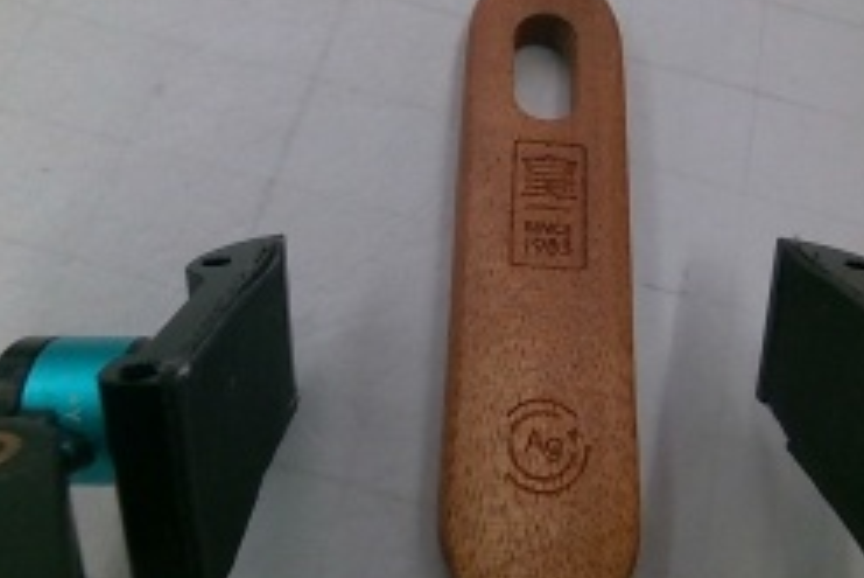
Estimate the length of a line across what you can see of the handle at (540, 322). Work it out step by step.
True size ≈ 2.4 cm
Edges: (452, 322), (631, 322)
Size in pixels = 631 - 452 = 179 px
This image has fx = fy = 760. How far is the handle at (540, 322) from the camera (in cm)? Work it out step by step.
Depth = focal length * true size / size in pixels = 760 * 2.4 / 179 = 10.2 cm
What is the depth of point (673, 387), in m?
0.107
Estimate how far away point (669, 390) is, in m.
0.106
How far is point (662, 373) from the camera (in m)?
0.107
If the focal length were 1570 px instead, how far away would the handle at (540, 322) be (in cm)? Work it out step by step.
Depth = focal length * true size / size in pixels = 1570 * 2.4 / 179 = 21.1 cm
